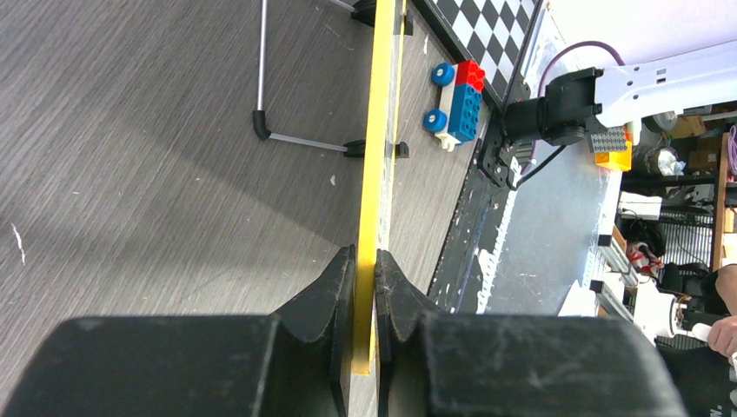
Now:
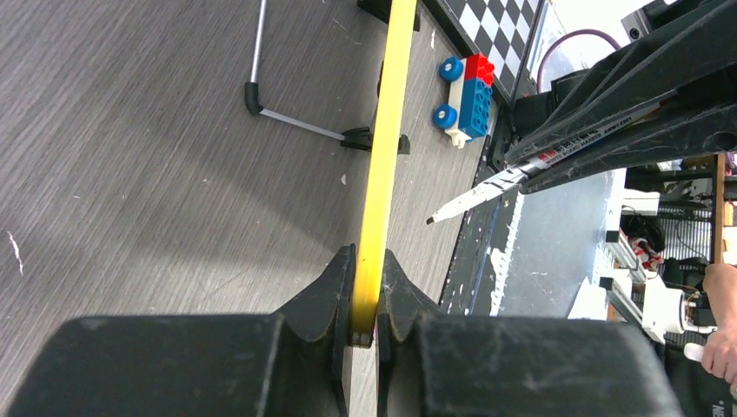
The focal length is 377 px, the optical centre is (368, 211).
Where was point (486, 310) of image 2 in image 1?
[472, 309]
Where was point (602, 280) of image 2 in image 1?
[593, 283]
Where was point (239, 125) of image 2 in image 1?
[232, 127]
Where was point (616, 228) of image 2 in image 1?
[609, 233]
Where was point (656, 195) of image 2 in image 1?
[658, 199]
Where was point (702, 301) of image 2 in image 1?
[696, 303]
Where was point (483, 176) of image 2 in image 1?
[473, 179]
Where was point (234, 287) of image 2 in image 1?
[223, 280]
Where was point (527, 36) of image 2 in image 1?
[521, 42]
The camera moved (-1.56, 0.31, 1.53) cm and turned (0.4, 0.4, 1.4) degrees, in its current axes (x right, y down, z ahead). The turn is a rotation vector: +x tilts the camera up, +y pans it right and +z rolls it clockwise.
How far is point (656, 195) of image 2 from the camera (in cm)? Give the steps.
In image 1: (658, 199)
Lens distortion: small
Corrected for the turn = (658, 199) rotated by (-0.4, -0.4, -1.4) degrees = (653, 195)
Disparity in x = 653 - 656 = -3 px, too small to triangulate
Depth ~ 331.2 cm
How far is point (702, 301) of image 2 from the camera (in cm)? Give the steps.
In image 1: (696, 303)
Lens distortion: small
Corrected for the turn = (696, 303) rotated by (-0.4, -0.4, -1.4) degrees = (694, 297)
Disparity in x = 694 - 702 = -8 px, too small to triangulate
Depth ~ 95.7 cm
